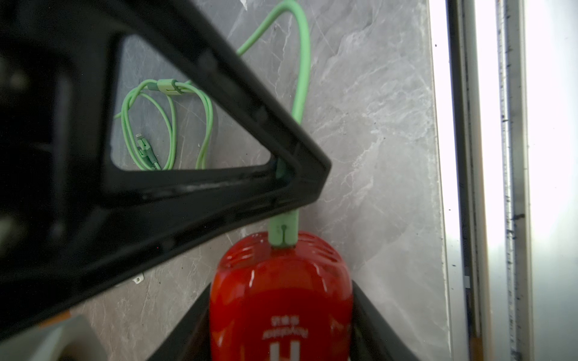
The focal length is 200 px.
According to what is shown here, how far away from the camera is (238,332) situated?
0.065 metres

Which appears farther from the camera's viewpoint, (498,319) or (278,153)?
(498,319)

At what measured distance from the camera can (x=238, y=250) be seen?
7.7 cm

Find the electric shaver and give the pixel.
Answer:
(282, 281)

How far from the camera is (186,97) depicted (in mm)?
209

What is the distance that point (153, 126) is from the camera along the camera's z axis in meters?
0.239

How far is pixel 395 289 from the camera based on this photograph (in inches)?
5.84

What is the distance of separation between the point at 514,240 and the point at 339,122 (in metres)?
0.122

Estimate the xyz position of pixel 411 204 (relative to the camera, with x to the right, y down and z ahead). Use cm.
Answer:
(8.6, 1.7, 13.6)

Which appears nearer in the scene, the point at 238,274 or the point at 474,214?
the point at 238,274

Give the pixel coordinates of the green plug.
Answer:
(283, 232)

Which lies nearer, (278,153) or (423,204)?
(278,153)

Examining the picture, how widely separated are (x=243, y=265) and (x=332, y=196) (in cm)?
10.4

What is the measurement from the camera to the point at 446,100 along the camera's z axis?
0.400 ft

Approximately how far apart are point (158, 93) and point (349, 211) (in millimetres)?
233

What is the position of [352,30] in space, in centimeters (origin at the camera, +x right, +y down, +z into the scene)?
(4.7, -9.2, 13.6)

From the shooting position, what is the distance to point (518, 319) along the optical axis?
122mm

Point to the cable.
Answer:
[302, 78]

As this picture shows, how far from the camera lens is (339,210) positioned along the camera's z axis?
0.158m

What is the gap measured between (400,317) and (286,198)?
0.498 ft
